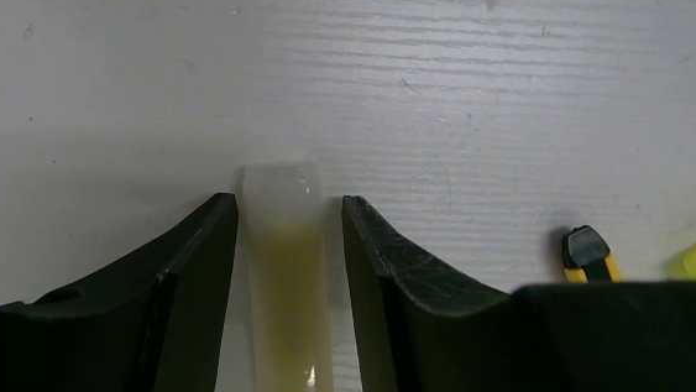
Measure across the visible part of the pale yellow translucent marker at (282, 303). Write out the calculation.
True size ≈ 2.3 cm
Opposite edges: (251, 306), (326, 299)
Apparent size = √((326 − 251)² + (306 − 299)²) = 75 px
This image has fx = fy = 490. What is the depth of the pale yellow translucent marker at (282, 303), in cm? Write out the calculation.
Depth = focal length × true size / apparent size = 490 × 2.3 / 75 = 15.0 cm
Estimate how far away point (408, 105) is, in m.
0.151
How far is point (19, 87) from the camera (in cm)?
14.9
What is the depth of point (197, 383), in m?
0.098
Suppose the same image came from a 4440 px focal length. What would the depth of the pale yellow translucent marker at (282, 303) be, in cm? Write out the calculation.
Depth = focal length × true size / apparent size = 4440 × 2.3 / 75 = 136.2 cm
